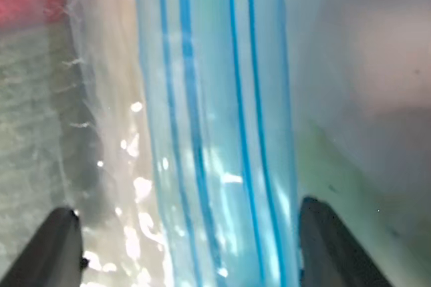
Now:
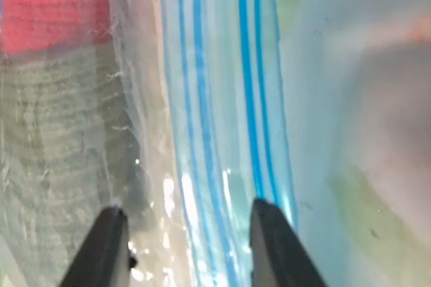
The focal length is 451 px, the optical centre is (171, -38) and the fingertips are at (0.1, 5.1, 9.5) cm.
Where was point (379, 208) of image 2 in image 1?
[338, 163]
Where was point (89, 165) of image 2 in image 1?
[38, 163]
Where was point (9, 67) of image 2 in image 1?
out of view
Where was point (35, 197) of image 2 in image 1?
out of view
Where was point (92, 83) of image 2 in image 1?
[42, 69]
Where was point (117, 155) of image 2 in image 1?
[71, 150]
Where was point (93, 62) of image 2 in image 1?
[43, 45]
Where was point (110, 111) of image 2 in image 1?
[64, 102]
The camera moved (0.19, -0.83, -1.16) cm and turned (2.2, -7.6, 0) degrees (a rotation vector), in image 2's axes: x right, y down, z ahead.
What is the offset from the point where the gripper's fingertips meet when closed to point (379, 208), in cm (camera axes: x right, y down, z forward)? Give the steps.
Match in image 1: (338, 163)
Lens distortion: small
Without the rotation = (338, 163) rotated by (-2.2, 7.6, 0) degrees = (414, 197)
Shift in x = 414 - 379 = 35 px
Pixels from centre = 414 - 171 = 243 px
Depth = (focal length * move right - pixels from centre * move ahead) / shift = (451 * 0.19 - 243 * (-1.16)) / 35 = (85.69 - (-281.88)) / 35 = 367.57 / 35 = 10.5 cm
Right of the camera ≈ 4.8 cm
Down from the camera ≈ 5.3 cm
Offset = (right, down, depth) - fingertips = (4.8, 5.3, 10.5) - (0.1, 5.1, 9.5) = (4.7, 0.2, 1.0) cm
Between the fingers? maybe
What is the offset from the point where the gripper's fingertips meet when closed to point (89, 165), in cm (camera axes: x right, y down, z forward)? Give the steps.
Match in image 1: (38, 163)
Lens distortion: small, but non-square pixels can throw off triangulation
Depth ≈ 18.5 cm
Right of the camera ≈ -3.4 cm
Down from the camera ≈ 7.7 cm
Offset = (right, down, depth) - fingertips = (-3.4, 7.7, 18.5) - (0.1, 5.1, 9.5) = (-3.5, 2.6, 9.0) cm
Between the fingers? no
